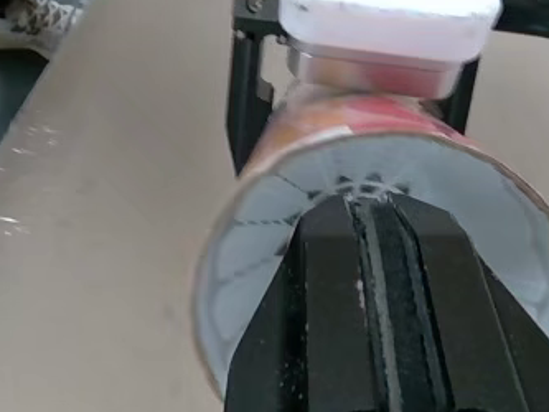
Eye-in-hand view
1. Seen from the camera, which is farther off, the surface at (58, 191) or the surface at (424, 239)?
The surface at (58, 191) is further away.
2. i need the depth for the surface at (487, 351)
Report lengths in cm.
Looks like 6.3 cm.
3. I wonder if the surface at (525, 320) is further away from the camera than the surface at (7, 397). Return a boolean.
False
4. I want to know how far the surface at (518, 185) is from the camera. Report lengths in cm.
It's roughly 10.5 cm from the lens.
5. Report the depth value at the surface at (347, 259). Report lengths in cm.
Maybe 7.3 cm.
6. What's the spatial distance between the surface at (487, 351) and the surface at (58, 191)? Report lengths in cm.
approx 21.8 cm
